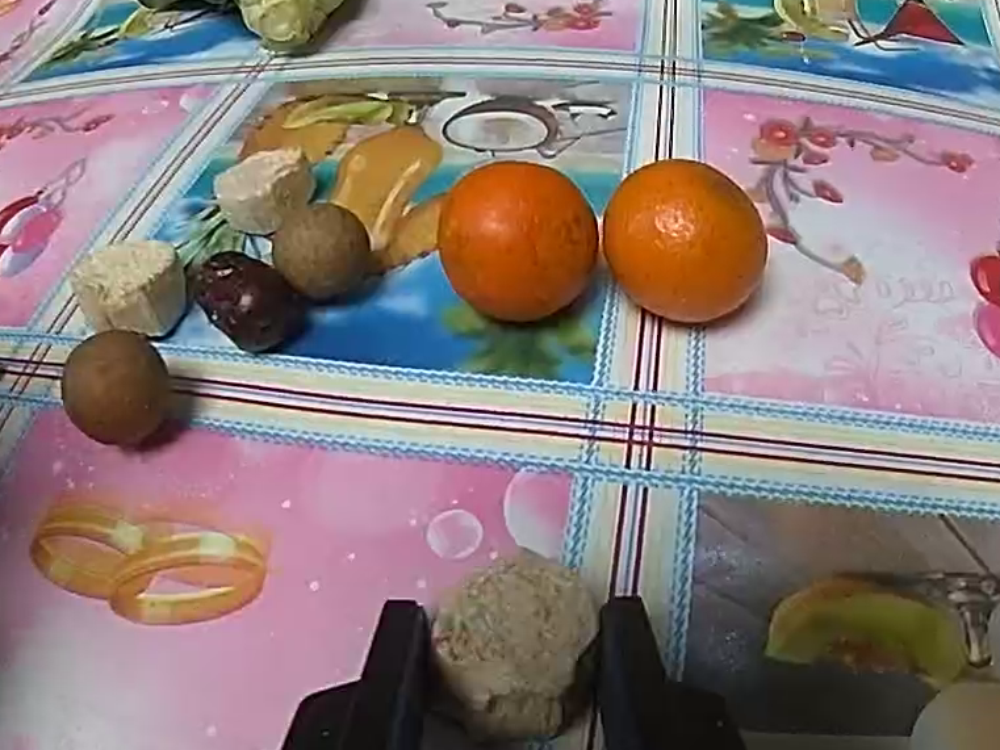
Side to side, the width of the round orange at (686,247) is about 3.3 cm.
